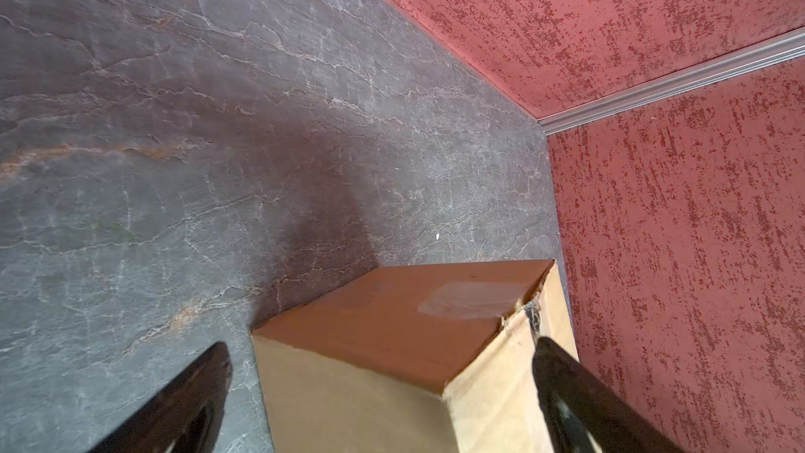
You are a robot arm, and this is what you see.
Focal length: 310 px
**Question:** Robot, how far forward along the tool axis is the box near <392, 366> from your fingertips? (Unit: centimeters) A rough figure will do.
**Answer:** 2 centimeters.

